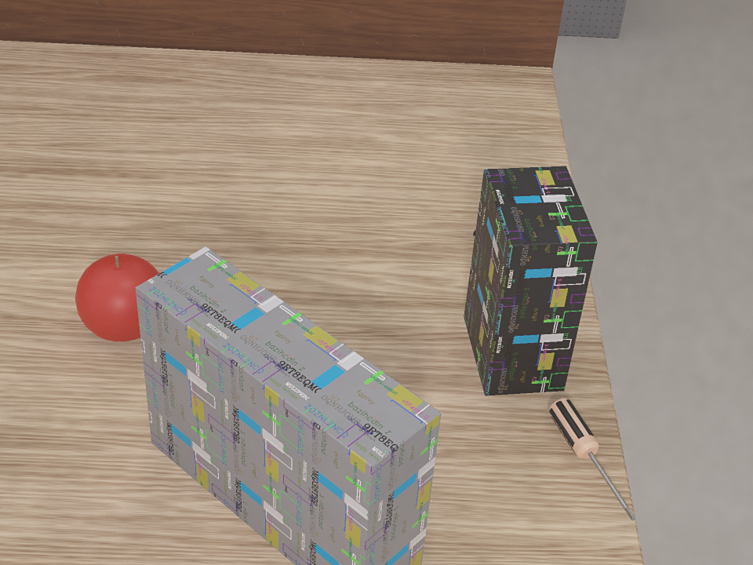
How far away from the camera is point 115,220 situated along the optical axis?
3.713 ft

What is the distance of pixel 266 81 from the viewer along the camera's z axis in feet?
4.324

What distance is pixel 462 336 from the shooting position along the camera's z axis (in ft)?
3.418

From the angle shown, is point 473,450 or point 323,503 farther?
point 473,450

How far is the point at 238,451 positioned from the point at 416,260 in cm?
33.0

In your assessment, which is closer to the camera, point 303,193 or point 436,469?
point 436,469

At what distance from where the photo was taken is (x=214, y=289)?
831 mm

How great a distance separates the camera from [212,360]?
80.2cm

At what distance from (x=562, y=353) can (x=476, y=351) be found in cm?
7.8

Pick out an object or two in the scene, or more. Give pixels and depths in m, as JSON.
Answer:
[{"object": "box", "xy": [284, 419], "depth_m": 0.772}]

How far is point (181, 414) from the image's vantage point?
34.43 inches

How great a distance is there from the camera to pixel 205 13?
1.384m

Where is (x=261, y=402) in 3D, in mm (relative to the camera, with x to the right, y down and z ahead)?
(-73, 76, 782)

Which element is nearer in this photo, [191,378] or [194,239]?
[191,378]

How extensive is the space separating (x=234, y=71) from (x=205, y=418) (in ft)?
1.892

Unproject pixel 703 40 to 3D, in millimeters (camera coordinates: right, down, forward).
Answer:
(807, -597, 3049)

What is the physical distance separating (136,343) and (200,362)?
0.707 feet

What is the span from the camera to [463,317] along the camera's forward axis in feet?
3.469
